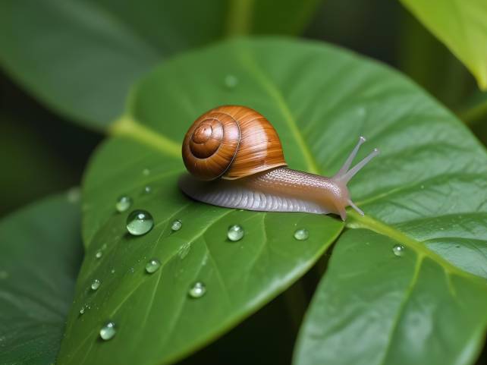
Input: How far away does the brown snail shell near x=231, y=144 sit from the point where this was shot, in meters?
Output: 0.198 meters
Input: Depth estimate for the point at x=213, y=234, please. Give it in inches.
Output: 7.1 inches
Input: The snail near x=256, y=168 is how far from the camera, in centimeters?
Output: 19.9 centimeters
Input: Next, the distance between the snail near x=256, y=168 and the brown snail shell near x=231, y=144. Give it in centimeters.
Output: 0.8 centimeters
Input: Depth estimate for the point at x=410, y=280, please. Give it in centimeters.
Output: 16.6 centimeters
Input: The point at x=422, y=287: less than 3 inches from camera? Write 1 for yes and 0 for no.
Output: 0
